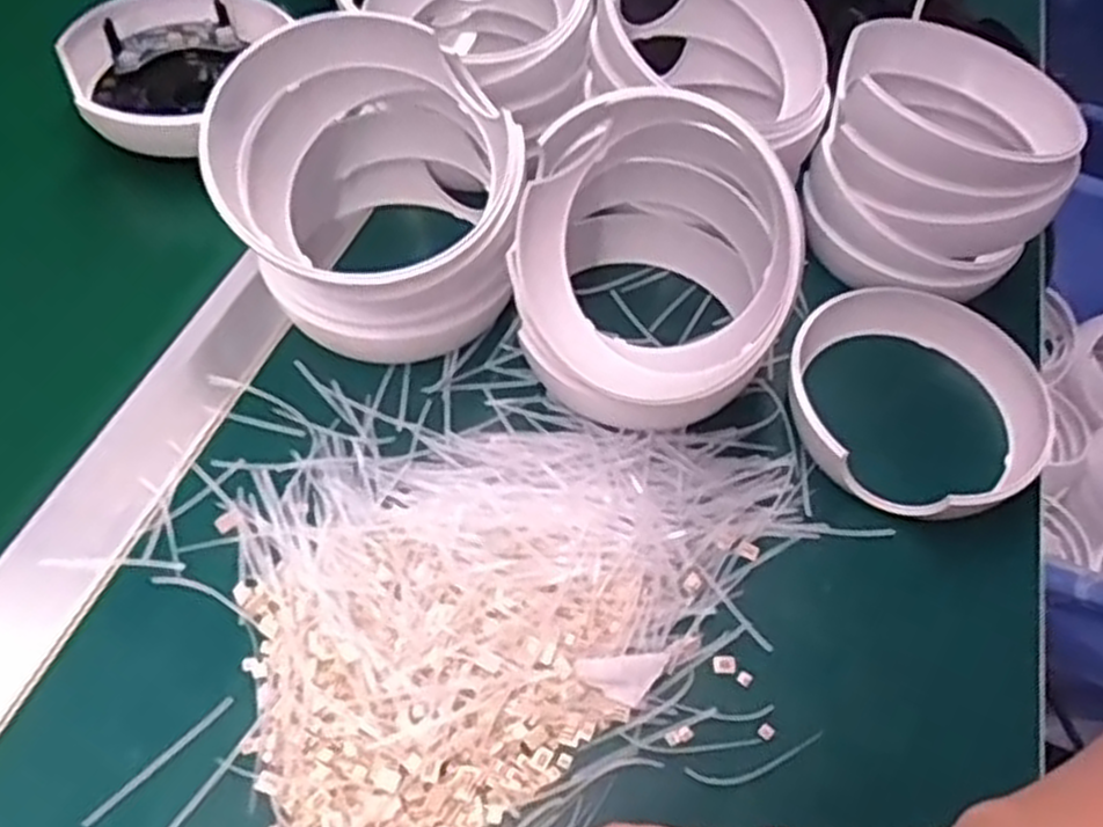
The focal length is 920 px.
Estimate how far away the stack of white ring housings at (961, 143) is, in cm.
46.1
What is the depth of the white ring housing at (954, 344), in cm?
41.3
